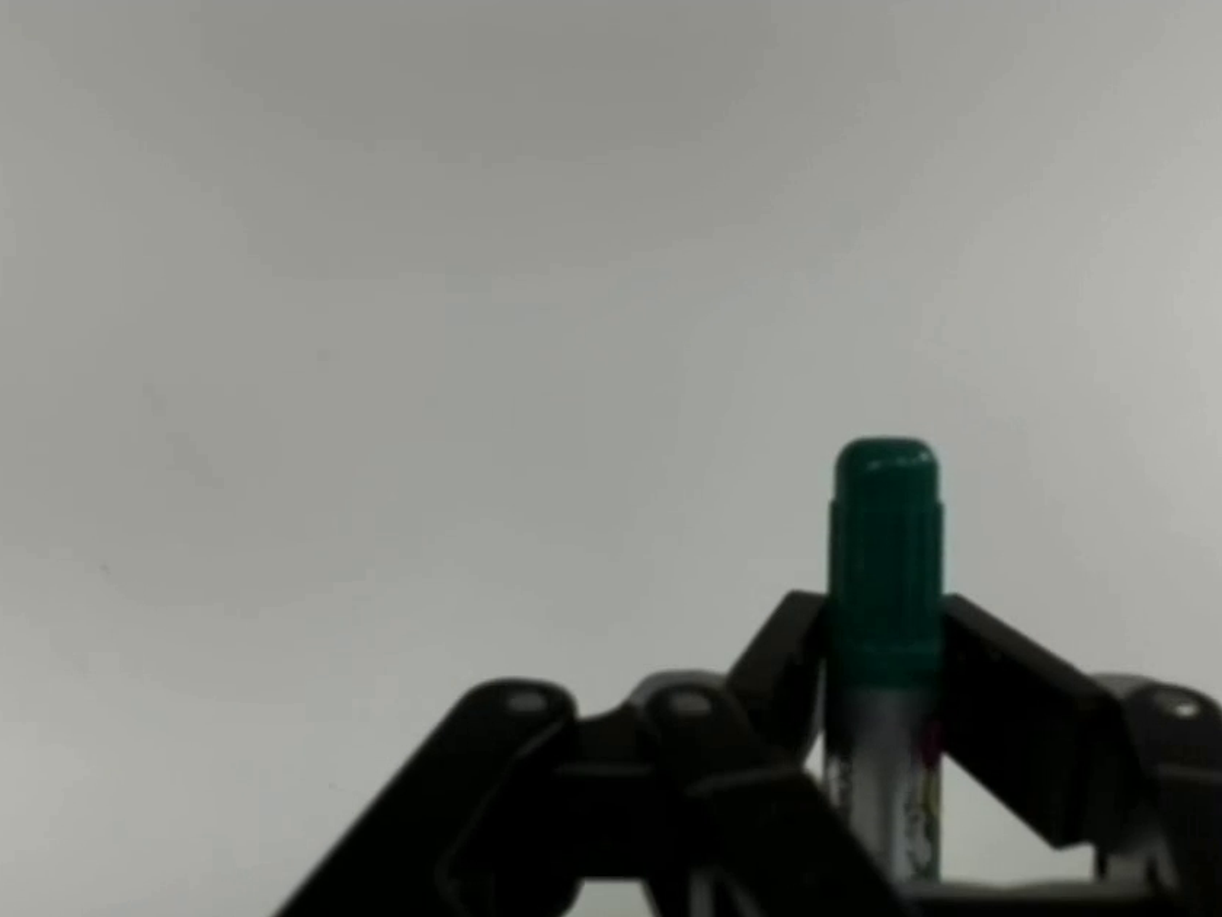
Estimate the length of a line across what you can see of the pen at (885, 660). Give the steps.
True size ≈ 1.6 cm
Endpoints: (828, 659), (942, 661)
Apparent size = √((942 - 828)² + (661 - 659)²) = 114 px
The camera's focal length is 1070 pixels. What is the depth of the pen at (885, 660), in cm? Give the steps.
Depth = focal length × true size / apparent size = 1070 × 1.6 / 114 = 15.0 cm
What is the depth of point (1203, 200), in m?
0.343
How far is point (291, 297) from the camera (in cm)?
29.8
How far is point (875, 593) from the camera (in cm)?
14.8
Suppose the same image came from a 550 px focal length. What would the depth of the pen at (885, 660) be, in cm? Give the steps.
Depth = focal length × true size / apparent size = 550 × 1.6 / 114 = 7.7 cm
